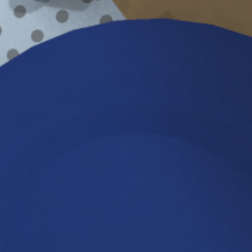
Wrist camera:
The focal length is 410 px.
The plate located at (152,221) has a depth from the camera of 17.7 centimetres.
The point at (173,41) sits 17.3 centimetres from the camera.
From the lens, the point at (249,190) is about 17.7 centimetres away.
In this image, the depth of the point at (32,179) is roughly 18.0 centimetres.
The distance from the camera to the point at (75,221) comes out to 17.9 centimetres.
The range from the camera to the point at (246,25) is 18.7 centimetres.
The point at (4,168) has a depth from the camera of 17.7 centimetres.
